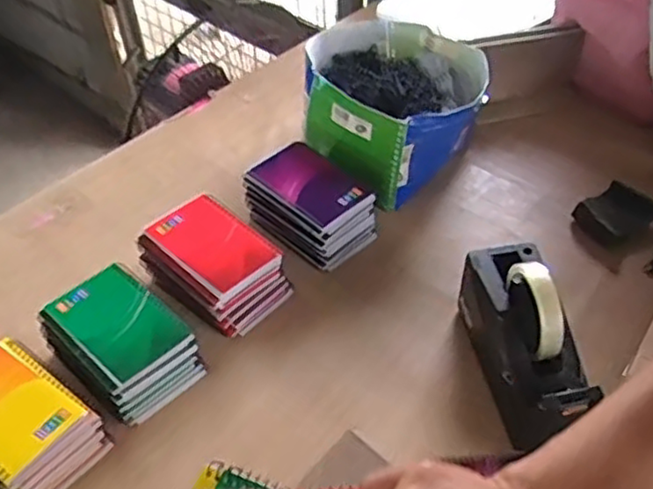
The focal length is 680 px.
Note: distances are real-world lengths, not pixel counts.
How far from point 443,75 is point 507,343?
44.8cm

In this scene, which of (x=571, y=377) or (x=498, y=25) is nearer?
(x=571, y=377)

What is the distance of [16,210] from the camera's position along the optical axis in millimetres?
901

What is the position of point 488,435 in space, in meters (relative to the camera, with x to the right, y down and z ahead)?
(0.157, 0.186, 0.649)

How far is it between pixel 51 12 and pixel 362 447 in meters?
2.49

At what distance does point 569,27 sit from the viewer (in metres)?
1.04

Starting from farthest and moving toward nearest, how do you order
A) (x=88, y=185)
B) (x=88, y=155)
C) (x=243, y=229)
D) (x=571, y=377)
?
(x=88, y=155), (x=88, y=185), (x=243, y=229), (x=571, y=377)

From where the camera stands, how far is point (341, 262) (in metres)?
0.83

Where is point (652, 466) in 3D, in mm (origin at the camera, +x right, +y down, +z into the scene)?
(178, 122, 357)

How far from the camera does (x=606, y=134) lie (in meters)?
1.03

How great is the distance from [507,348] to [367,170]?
33.7 centimetres

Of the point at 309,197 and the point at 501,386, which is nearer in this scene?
the point at 501,386

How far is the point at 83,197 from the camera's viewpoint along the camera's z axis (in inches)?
36.42

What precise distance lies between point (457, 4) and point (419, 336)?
3.213 feet

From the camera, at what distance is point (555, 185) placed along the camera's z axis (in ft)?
3.12

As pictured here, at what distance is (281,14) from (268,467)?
128.2 centimetres

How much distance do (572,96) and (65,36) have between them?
7.182 ft

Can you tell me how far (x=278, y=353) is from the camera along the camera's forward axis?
28.80 inches

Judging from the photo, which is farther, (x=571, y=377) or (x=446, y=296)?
(x=446, y=296)

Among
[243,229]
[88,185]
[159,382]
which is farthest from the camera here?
[88,185]

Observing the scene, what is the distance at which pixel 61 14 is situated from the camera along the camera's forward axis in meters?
2.59

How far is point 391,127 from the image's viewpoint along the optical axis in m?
0.81

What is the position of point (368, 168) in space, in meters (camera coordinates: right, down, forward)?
(0.056, -0.098, 0.888)
